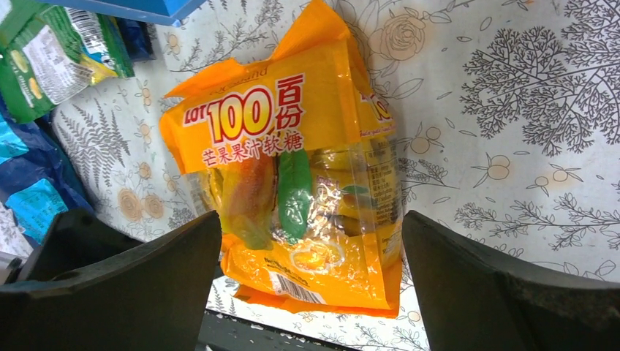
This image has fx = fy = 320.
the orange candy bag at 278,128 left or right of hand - Left.
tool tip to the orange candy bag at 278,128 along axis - 0.046 m.
